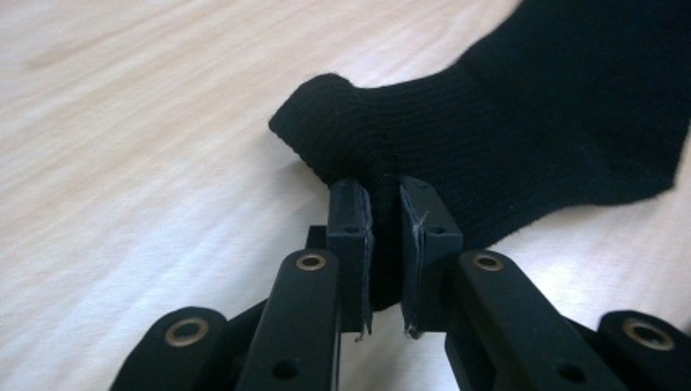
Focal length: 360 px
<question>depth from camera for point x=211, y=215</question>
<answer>approx. 12.0 cm</answer>
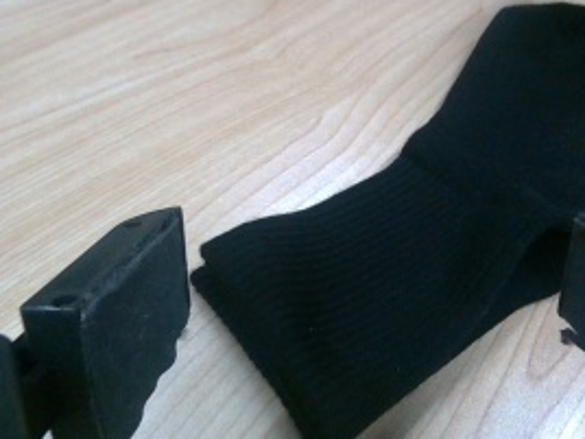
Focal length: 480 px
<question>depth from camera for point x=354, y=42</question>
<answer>approx. 26.2 cm</answer>
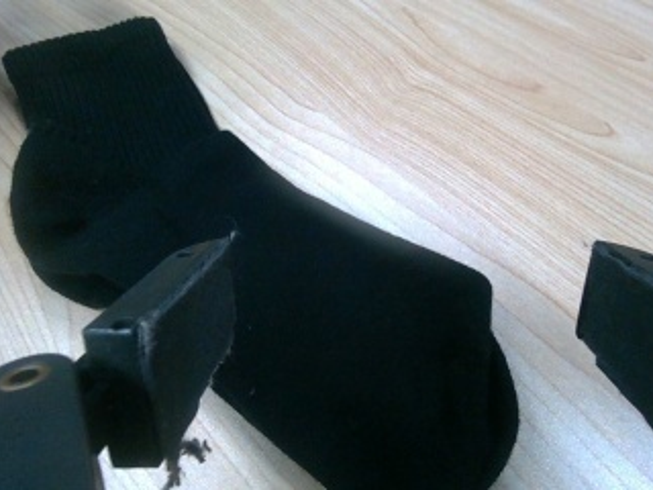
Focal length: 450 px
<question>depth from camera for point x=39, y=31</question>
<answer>approx. 26.6 cm</answer>
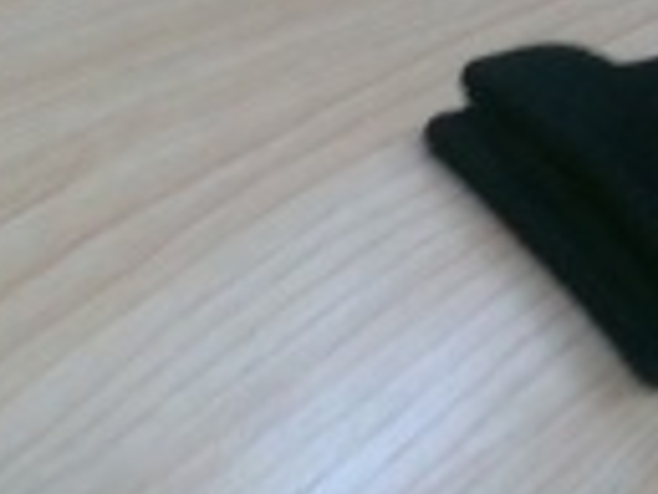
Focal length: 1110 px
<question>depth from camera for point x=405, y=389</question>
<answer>approx. 17.8 cm</answer>
